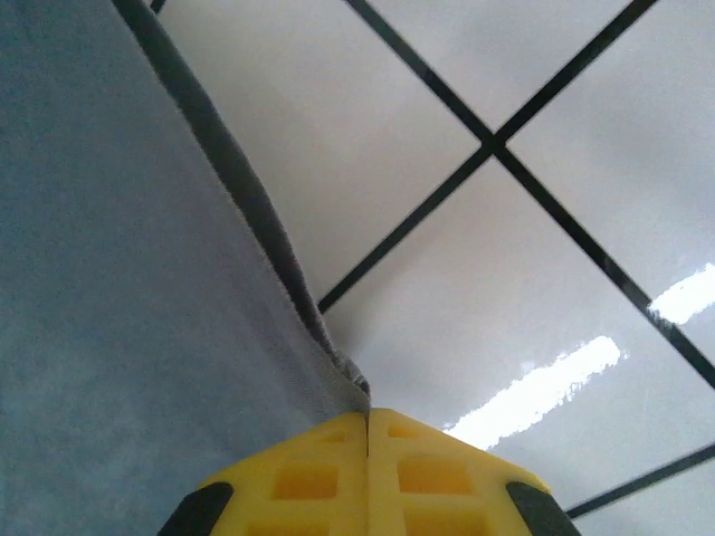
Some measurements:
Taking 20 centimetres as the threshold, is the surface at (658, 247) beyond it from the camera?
no
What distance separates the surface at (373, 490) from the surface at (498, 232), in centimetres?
The distance from the surface at (373, 490) to the surface at (498, 232) is 7.9 centimetres.
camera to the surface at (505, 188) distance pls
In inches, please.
The surface at (505, 188) is at a depth of 4.5 inches.
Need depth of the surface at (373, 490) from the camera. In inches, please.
The surface at (373, 490) appears at a camera distance of 2.4 inches.
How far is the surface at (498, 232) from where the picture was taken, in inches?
From the lens, the surface at (498, 232) is about 4.7 inches away.
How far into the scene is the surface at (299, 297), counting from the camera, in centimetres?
From where the picture was taken, the surface at (299, 297) is about 13.5 centimetres away.
